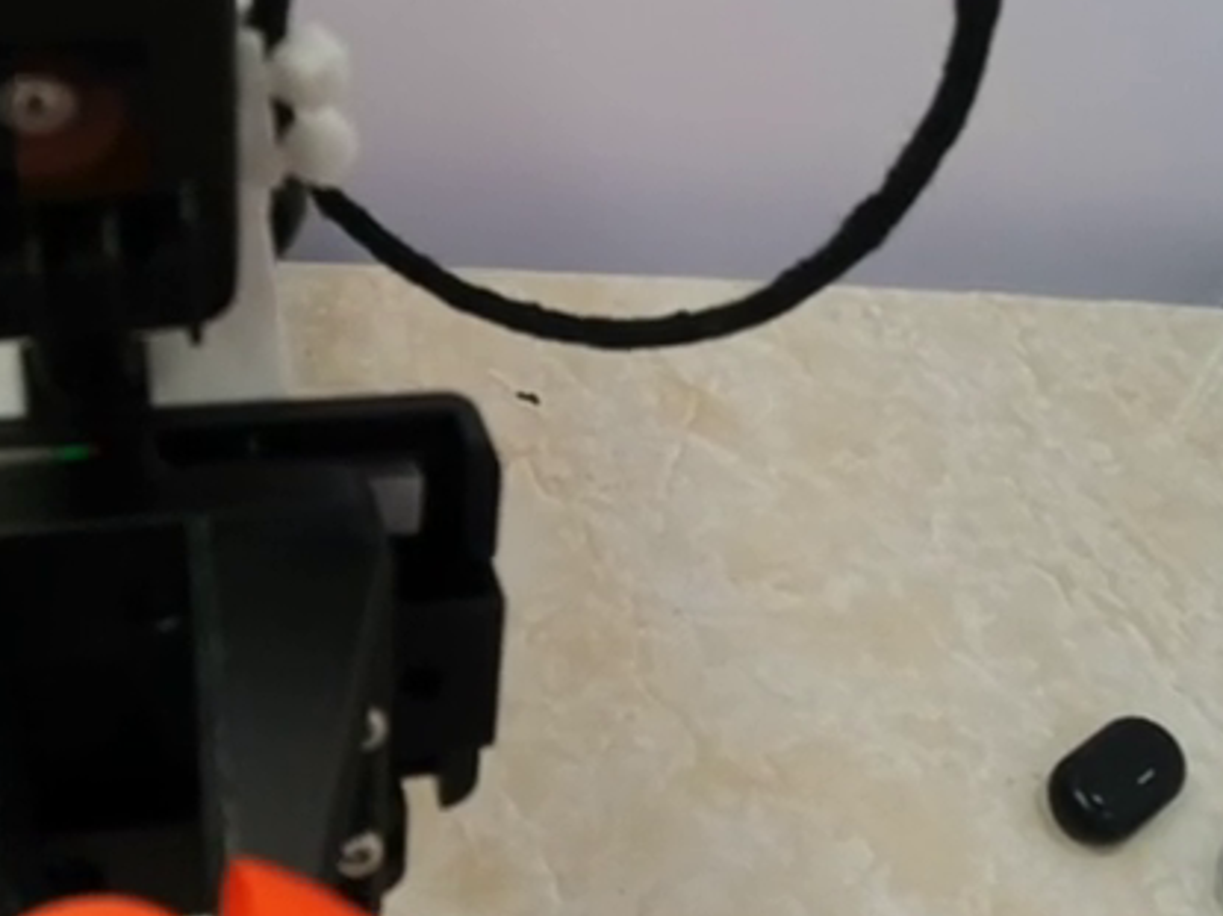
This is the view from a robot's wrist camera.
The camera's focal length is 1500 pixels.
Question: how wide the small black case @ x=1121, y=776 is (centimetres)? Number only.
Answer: 3.8

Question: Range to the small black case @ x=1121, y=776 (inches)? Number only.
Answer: 21.1

